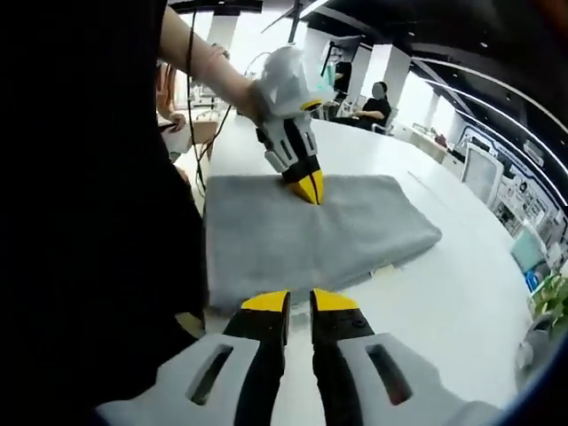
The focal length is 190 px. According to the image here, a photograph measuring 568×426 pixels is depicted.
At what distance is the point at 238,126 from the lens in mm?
500

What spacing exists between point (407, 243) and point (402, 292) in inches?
3.36

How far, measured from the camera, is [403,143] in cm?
96.7

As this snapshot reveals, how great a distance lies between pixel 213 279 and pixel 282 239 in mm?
84

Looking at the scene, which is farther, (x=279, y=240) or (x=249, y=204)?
(x=249, y=204)

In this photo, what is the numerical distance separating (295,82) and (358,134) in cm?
69.1

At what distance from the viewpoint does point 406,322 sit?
14.4 cm

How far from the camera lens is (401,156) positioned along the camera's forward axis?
661 mm

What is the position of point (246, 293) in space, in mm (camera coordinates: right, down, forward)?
(-40, 72, 140)

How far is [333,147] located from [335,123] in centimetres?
38.7

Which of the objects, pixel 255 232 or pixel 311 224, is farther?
pixel 311 224

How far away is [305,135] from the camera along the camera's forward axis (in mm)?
246

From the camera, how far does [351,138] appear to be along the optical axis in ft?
2.118

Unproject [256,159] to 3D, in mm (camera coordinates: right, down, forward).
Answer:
(-73, -91, 351)

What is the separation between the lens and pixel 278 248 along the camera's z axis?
0.610 ft

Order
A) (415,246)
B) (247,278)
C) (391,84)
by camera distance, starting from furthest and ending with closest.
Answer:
(391,84) → (415,246) → (247,278)

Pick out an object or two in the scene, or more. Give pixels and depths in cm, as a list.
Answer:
- grey towel (310,232): 21.4 cm

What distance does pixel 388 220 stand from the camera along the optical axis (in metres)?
0.276
